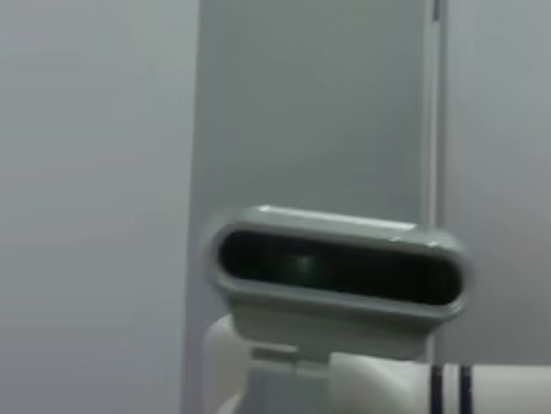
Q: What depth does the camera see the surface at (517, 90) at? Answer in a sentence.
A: In camera coordinates, the surface at (517, 90) has a depth of 1386 mm.
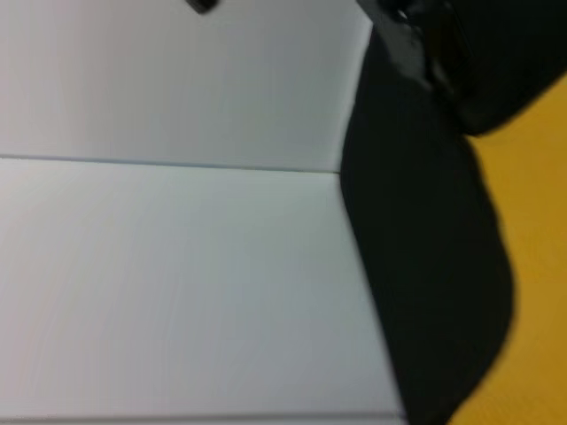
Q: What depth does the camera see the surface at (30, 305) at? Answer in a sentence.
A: In camera coordinates, the surface at (30, 305) has a depth of 506 mm.
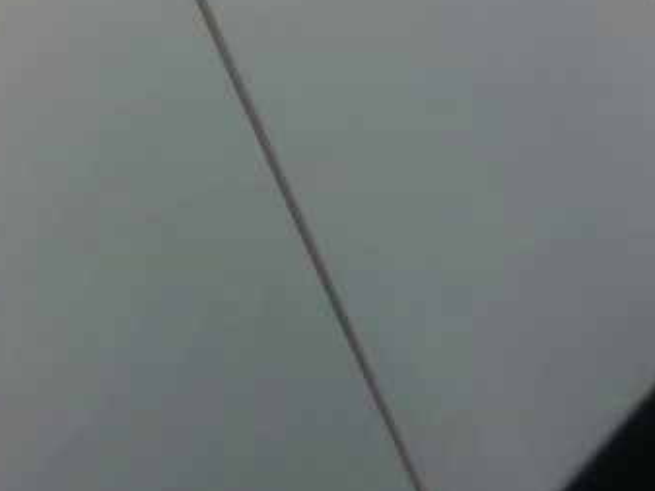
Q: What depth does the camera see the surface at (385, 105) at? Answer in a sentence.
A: In camera coordinates, the surface at (385, 105) has a depth of 533 mm.
